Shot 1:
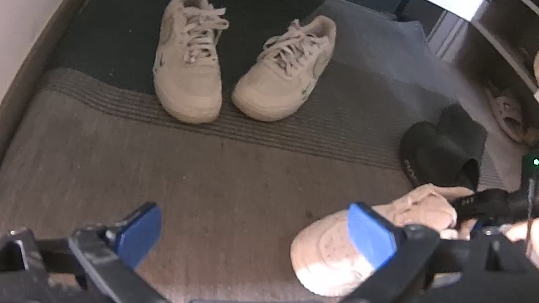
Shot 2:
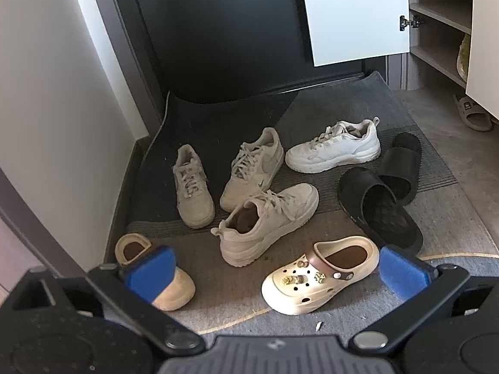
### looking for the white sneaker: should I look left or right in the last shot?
right

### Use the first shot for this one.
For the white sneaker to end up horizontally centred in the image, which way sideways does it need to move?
right

